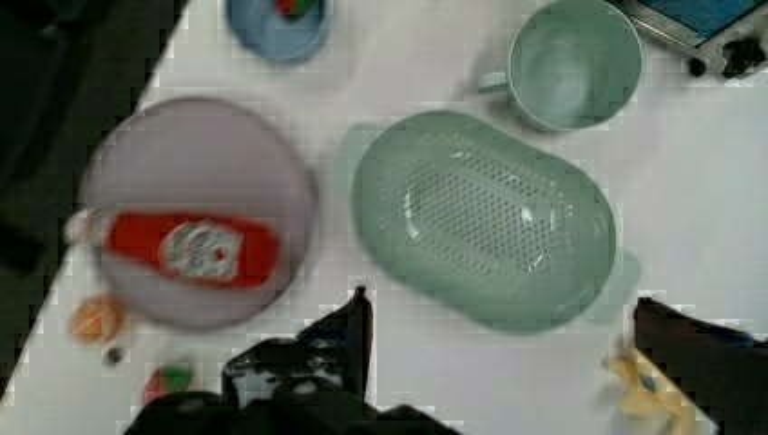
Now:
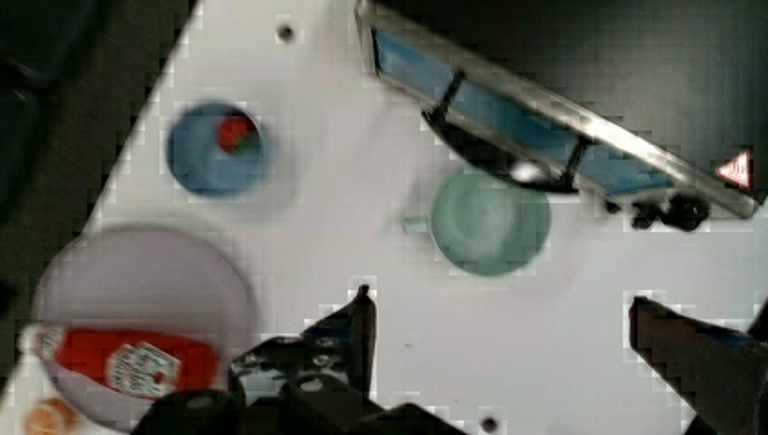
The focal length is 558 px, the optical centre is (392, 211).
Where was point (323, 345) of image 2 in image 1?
on the gripper
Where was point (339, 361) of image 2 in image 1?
on the gripper
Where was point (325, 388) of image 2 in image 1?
on the gripper
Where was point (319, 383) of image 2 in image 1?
on the gripper
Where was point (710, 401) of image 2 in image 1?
on the gripper
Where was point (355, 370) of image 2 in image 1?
on the gripper
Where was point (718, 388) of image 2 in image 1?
on the gripper
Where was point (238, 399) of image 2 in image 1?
on the gripper
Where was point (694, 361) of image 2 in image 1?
on the gripper
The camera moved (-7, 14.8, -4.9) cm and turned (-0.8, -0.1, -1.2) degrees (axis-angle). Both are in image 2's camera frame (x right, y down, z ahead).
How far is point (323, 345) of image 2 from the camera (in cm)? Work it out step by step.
In image 1: it moves with the camera, so can't triangulate
Depth by eye ≈ 12.3 cm
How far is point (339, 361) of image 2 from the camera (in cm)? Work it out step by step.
In image 1: it moves with the camera, so can't triangulate
Depth by eye ≈ 11.5 cm
